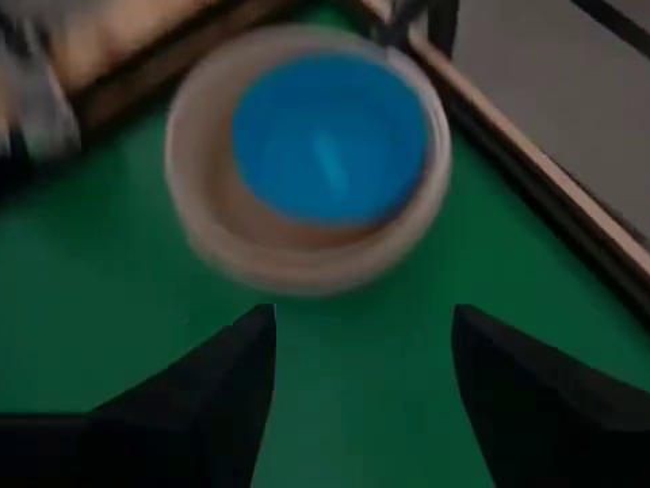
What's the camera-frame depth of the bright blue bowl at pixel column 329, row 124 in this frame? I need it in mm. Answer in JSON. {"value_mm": 308}
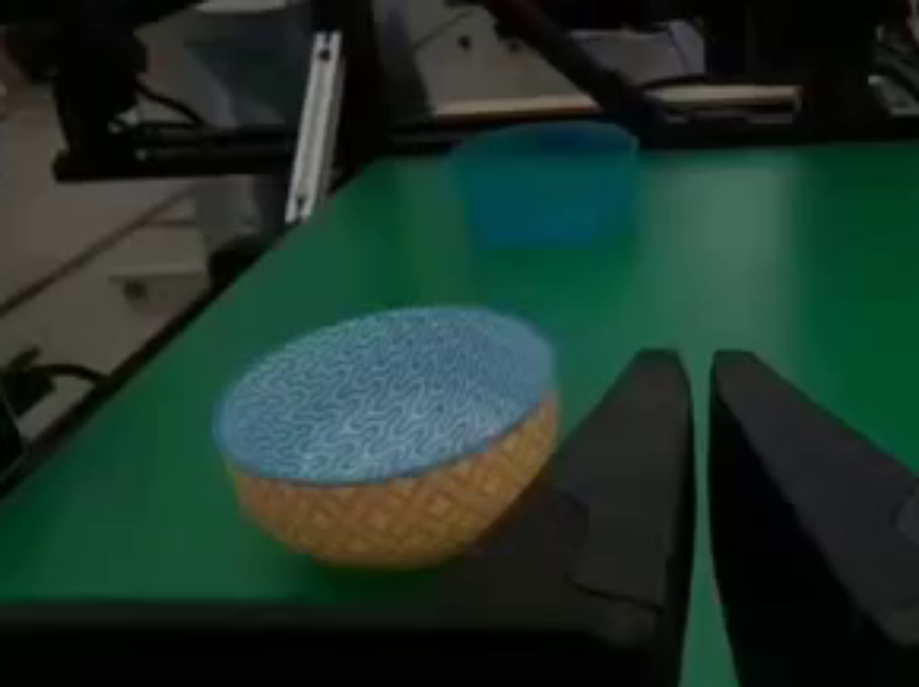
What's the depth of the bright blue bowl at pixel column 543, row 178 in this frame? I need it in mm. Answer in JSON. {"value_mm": 613}
